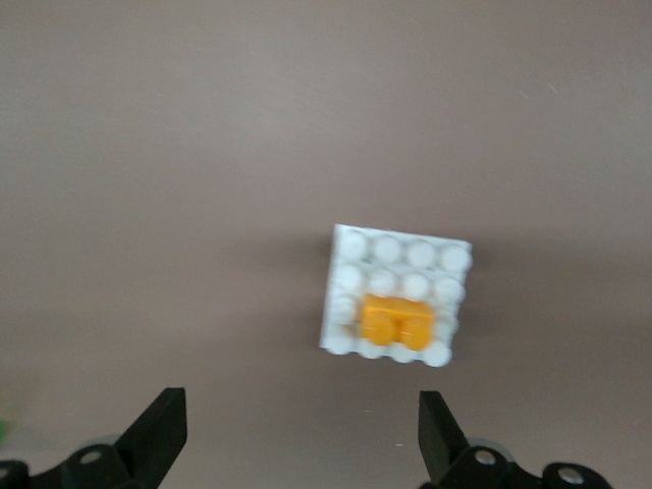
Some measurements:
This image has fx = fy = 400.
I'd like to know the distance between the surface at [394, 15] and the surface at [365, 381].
352mm
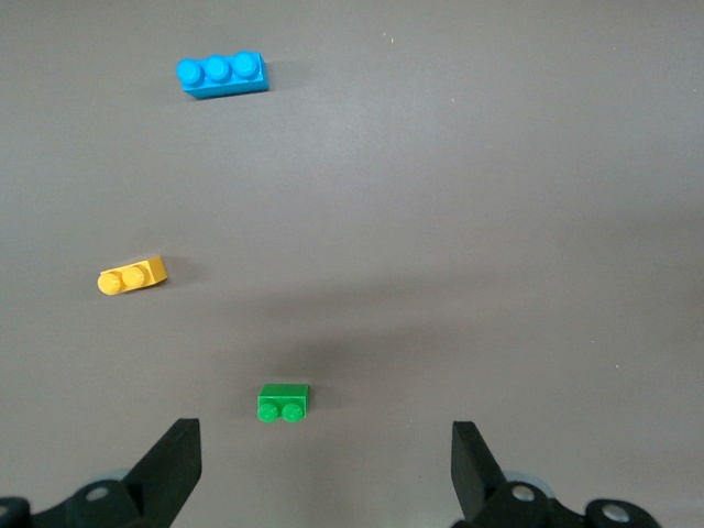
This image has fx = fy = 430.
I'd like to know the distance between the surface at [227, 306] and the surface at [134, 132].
248mm
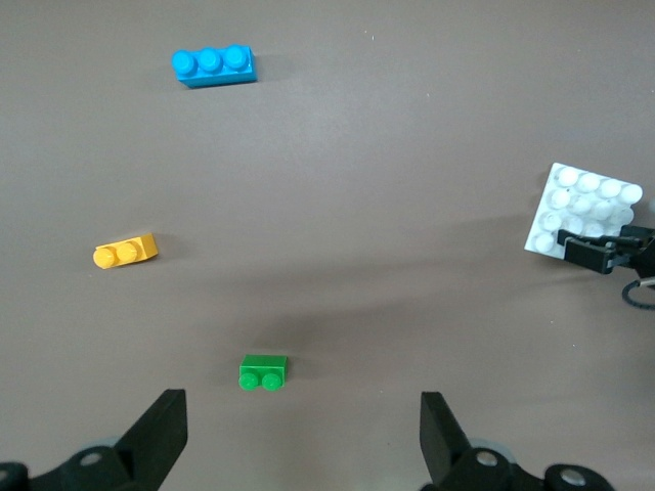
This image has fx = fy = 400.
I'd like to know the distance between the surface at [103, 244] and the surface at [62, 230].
59mm
